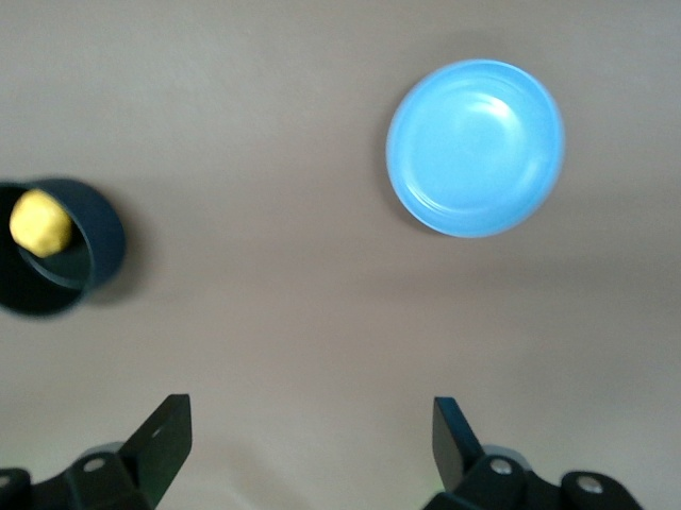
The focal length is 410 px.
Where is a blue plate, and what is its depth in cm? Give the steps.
Position in the image: (474, 151)
Edge pixels: (386, 148), (563, 148)
Size in pixels = 563 - 386 = 177 px
Physical size ~ 20.7 cm
Depth = focal length * physical size / size in pixels = 410 * 20.7 / 177 = 47.9 cm
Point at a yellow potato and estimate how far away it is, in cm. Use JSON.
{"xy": [40, 227], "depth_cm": 49.6}
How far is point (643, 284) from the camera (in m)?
0.530
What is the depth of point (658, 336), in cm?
54.8
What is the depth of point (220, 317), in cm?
58.3
